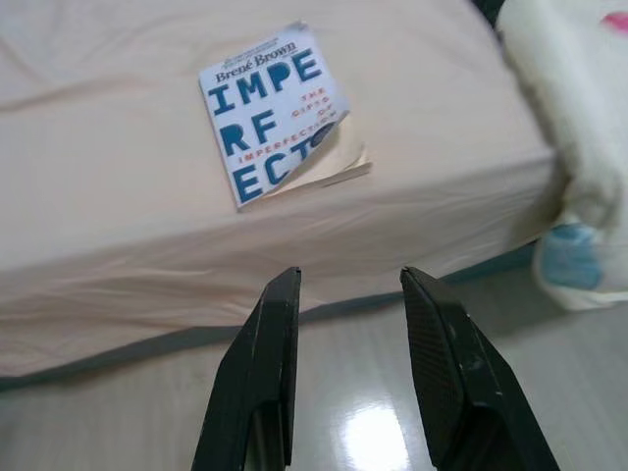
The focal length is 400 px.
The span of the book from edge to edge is 6.2 inches.
